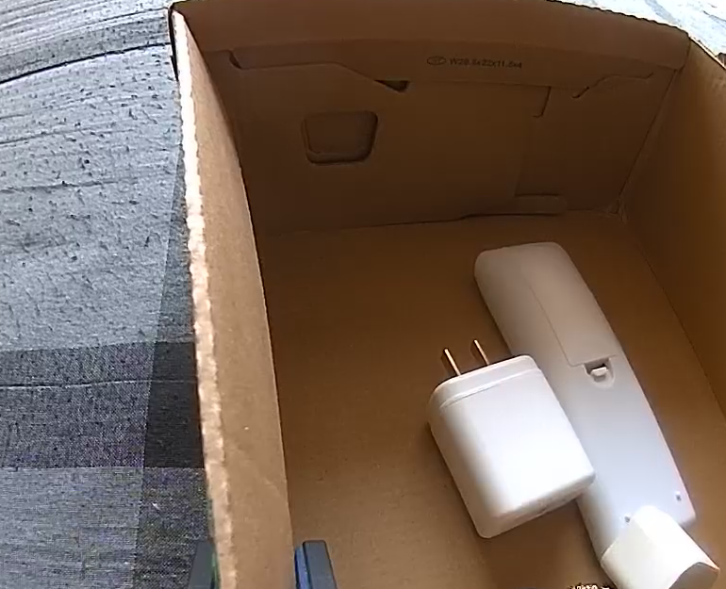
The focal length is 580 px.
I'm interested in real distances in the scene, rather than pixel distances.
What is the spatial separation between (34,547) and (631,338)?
0.26 m

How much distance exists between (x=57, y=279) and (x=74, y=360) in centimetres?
4.7

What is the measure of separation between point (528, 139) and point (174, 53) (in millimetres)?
156

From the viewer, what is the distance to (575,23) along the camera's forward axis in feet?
0.67

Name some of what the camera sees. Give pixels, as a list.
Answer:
- corrugated brown cardboard box (237,363)

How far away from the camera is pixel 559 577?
0.578 ft

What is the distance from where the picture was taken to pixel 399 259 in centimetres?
25.4

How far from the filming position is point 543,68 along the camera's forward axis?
8.62 inches

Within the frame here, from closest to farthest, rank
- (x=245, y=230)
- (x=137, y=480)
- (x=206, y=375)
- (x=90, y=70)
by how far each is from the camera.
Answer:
(x=206, y=375) < (x=245, y=230) < (x=137, y=480) < (x=90, y=70)

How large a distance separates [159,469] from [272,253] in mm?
104

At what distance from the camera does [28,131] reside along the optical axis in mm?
305

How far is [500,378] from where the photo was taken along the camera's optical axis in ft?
0.63

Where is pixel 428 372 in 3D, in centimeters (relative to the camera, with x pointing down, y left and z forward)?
(2.9, -2.5, 22.0)

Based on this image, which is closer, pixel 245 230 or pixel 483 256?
pixel 245 230

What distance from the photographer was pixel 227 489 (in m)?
0.08

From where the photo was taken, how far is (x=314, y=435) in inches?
7.81

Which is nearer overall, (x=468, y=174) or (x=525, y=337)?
(x=525, y=337)

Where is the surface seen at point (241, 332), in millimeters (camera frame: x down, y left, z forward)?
(7, 24, 114)
